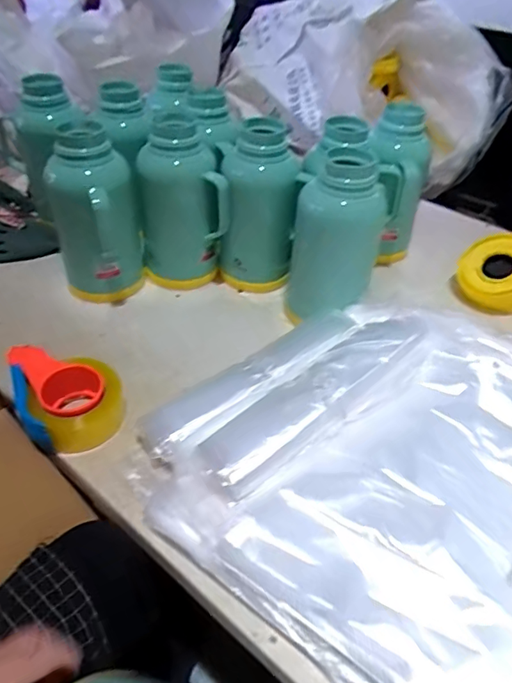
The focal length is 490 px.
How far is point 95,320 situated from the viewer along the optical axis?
0.817 m

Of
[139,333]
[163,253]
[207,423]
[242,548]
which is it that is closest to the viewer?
[242,548]

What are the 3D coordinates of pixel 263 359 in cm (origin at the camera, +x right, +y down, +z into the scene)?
(1.0, 2.5, 68.1)

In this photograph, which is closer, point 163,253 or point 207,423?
point 207,423

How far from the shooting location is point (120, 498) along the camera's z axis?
0.583 metres

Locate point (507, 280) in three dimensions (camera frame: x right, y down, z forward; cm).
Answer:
(43.0, -10.3, 84.7)

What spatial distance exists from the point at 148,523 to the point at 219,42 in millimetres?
1293

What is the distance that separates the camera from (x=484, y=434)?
0.609m

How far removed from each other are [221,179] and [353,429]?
42.4 centimetres

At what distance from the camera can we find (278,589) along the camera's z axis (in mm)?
476

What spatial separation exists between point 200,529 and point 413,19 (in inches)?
60.52

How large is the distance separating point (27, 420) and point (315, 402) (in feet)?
1.132

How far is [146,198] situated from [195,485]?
49.4 centimetres

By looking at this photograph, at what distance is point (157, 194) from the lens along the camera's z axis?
2.696 feet

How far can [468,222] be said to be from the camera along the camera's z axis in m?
1.070

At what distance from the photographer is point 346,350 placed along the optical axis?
664 mm

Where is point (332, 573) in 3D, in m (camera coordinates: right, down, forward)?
(0.075, 0.227, 0.485)

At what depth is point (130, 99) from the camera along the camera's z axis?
0.896 m

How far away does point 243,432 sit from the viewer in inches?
22.48

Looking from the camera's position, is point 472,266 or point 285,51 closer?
point 472,266

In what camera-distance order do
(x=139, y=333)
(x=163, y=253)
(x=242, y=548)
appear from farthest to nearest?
(x=163, y=253), (x=139, y=333), (x=242, y=548)

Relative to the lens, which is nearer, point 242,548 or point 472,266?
point 242,548

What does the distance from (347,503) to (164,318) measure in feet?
1.498
